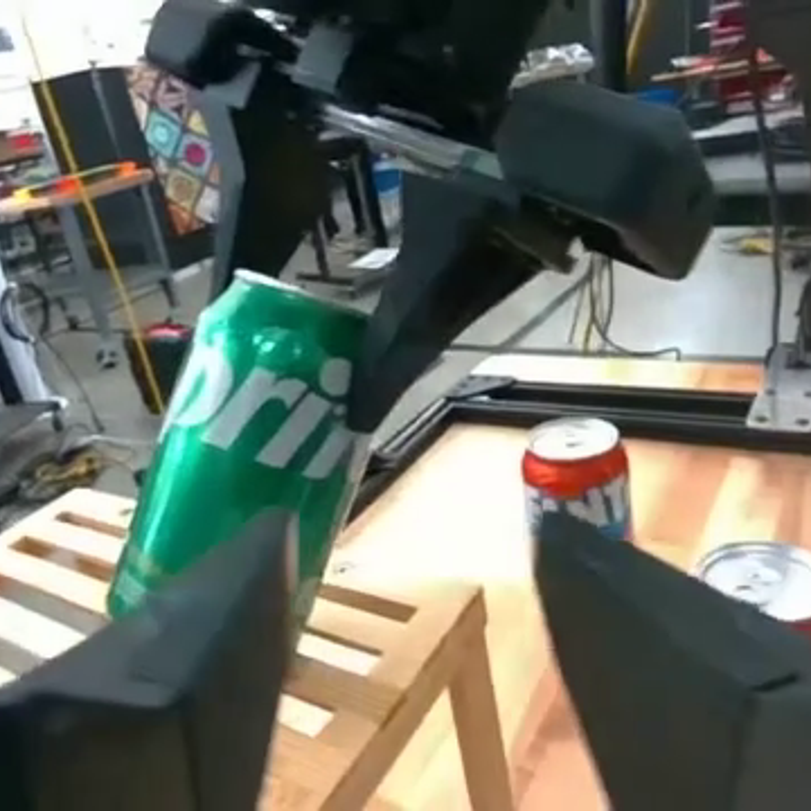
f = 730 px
Is the separation between the green can and the tool tip below 20 centimeters? Answer: Yes
